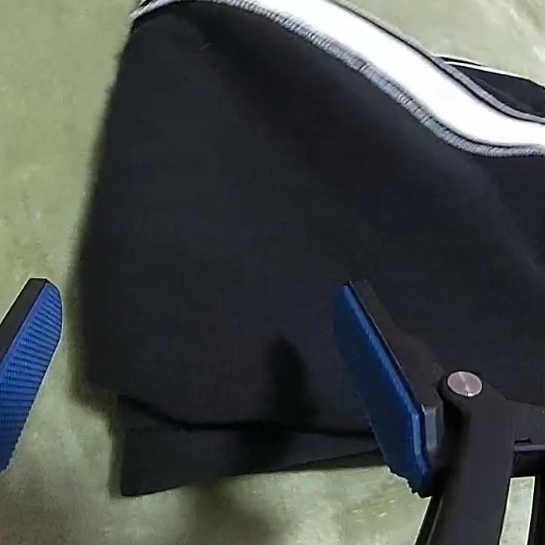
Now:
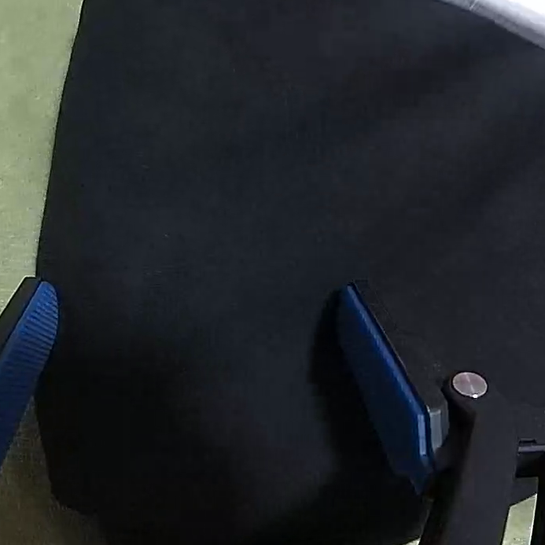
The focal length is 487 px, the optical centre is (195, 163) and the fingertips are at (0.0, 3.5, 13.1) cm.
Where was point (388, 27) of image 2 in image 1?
[366, 95]
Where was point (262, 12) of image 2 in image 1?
[266, 70]
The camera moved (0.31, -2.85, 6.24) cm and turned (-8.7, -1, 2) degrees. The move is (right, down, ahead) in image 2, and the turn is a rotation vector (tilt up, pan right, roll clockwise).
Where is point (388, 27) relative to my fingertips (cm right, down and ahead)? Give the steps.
In image 1: (366, 95)
Lens distortion: too large to triangulate
Depth by eye ≈ 16.6 cm
Right of the camera ≈ 7.2 cm
Down from the camera ≈ -5.1 cm
From the fingertips = (right, down, depth) − fingertips = (7.2, -5.1, 16.6) − (0.0, 3.5, 13.1) = (7.2, -8.6, 3.5) cm
Between the fingers? no
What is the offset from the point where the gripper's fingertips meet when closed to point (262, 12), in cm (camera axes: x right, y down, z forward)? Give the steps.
In image 1: (266, 70)
Lens distortion: too large to triangulate
Depth by eye ≈ 15.5 cm
Right of the camera ≈ 2.2 cm
Down from the camera ≈ -5.0 cm
From the fingertips = (right, down, depth) − fingertips = (2.2, -5.0, 15.5) − (0.0, 3.5, 13.1) = (2.2, -8.5, 2.4) cm
Between the fingers? no
